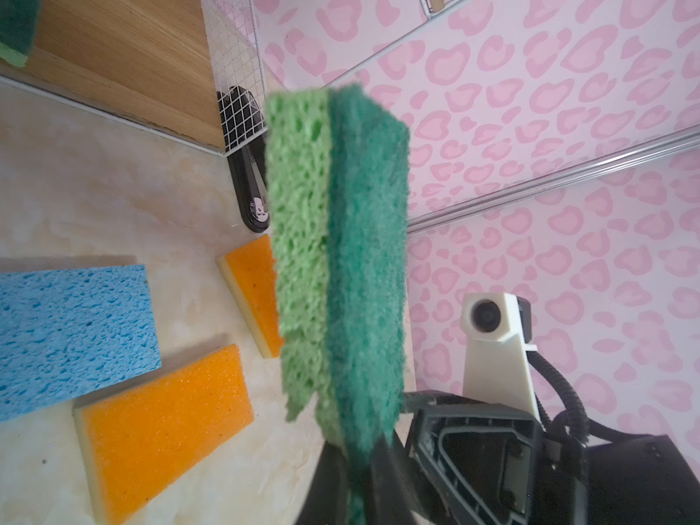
[request] How far off is pixel (513, 161) from whoever took this picture (cm)?
[reply] 69.5
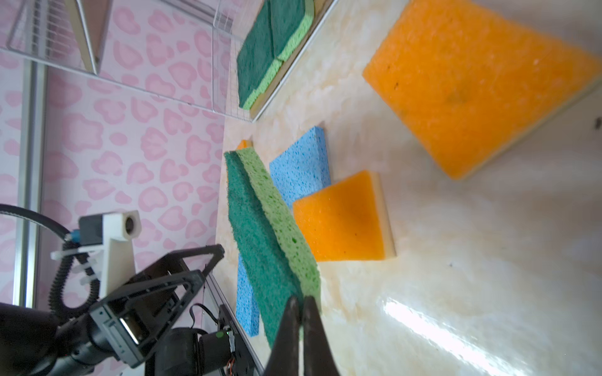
[request] How far off is pixel (373, 351) from whoever took this picture (cm)?
[reply] 18.3
